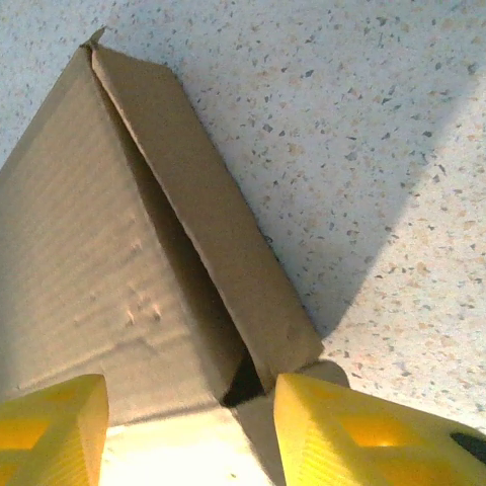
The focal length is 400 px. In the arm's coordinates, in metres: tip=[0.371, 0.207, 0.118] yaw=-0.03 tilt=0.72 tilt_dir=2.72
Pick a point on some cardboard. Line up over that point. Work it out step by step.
Cardboard: pixel (112, 255)
Going straight down, the gripper lands at: (343, 285)
Error right in the image: about -0.078 m
Error up in the image: about 0.014 m
Image right, in the arm's axes = (cos(yaw), sin(yaw)) = (cos(-0.03), sin(-0.03)) = (1.000, -0.030)
Image up, in the arm's axes = (-sin(yaw), cos(yaw)) = (0.030, 1.000)
Move = error right * image right + error up * image up = -0.078 * (1.000, -0.030) + 0.014 * (0.030, 1.000) = (-0.078, 0.016) m
Goal = tip + move = (0.371, 0.207) + (-0.078, 0.016) = (0.293, 0.223) m
Length of the move = sqrt((-0.078)^2 + 0.016^2) = 0.080 m
Lined up to begin with (within 0.02 m)? 0.080 >= 0.02, so no
